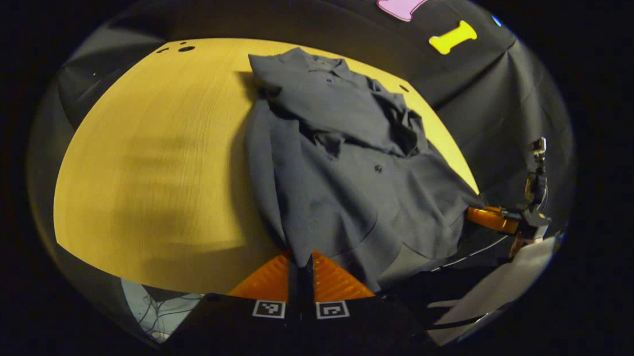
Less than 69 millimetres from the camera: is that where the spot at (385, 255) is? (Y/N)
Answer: N
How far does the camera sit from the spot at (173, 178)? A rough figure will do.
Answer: Approximately 173 millimetres.
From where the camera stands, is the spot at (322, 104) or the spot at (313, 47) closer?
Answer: Pretty sure it's the spot at (322, 104).
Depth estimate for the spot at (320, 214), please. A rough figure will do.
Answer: The camera is 172 millimetres from the spot at (320, 214).
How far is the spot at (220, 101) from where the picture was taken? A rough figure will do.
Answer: It's about 256 millimetres away.
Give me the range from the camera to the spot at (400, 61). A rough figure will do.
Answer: Close to 509 millimetres.
